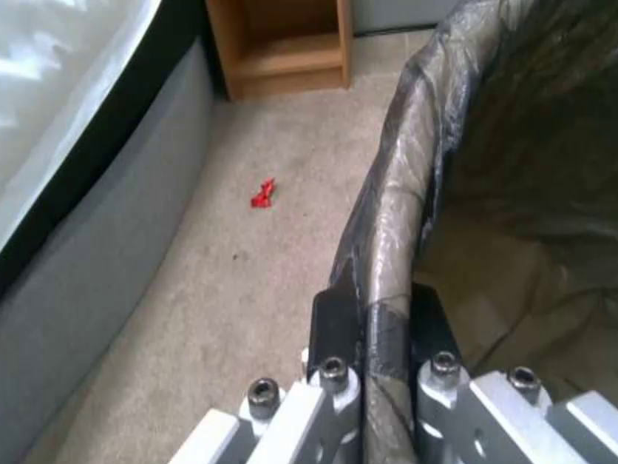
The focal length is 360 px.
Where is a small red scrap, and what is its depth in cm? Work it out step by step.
Location: (261, 201)
Endpoints: (260, 207), (265, 180)
Size in the image = √((265 - 260)² + (207 - 180)²) = 27 px
Actual size ≈ 6.2 cm
Depth = focal length × actual size / size in the image = 360 × 6.2 / 27 = 82.7 cm
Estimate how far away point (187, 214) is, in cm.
83.9
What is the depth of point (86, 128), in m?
0.552
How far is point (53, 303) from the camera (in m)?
0.525
